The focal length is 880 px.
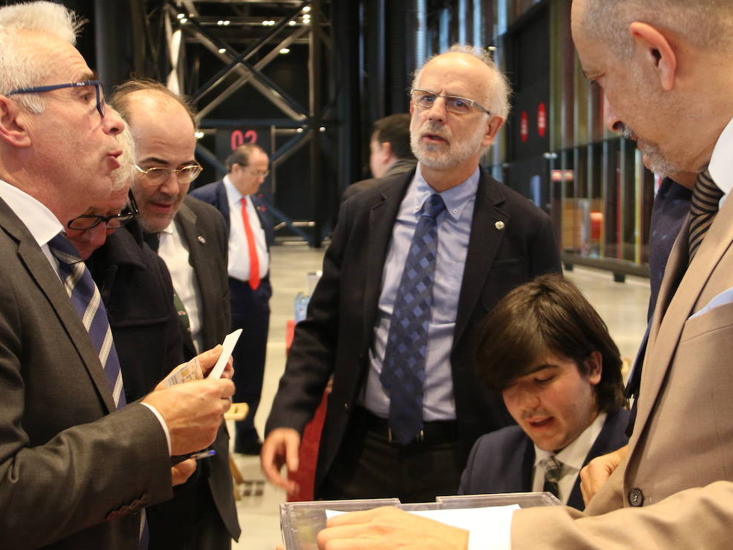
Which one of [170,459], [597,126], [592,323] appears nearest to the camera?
[170,459]

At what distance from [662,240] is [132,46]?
11.8 meters

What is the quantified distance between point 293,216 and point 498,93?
73.0ft

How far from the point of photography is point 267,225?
8.32 metres

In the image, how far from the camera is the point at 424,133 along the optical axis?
2.74m

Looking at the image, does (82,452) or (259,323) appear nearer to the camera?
(82,452)

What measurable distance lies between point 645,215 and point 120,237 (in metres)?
10.2

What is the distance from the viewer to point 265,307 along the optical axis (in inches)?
239

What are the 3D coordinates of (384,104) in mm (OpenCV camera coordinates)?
(319, -3070, 15910)

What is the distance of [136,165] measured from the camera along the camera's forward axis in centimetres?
249

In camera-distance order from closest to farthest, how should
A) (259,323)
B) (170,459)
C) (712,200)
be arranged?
(712,200), (170,459), (259,323)

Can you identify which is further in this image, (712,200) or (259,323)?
(259,323)

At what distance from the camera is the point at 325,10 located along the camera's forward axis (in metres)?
17.2

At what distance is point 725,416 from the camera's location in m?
1.06

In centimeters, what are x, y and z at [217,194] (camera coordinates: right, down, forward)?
(-104, -56, 616)

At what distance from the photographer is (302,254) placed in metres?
19.0

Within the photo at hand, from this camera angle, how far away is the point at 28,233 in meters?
1.63

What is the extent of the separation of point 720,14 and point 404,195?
1.68m

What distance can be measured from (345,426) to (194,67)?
22.4m

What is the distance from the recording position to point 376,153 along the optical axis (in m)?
5.52

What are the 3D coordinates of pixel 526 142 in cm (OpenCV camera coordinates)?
(303, -250, 1656)

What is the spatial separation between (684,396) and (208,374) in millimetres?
1244

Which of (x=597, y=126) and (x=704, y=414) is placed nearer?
(x=704, y=414)
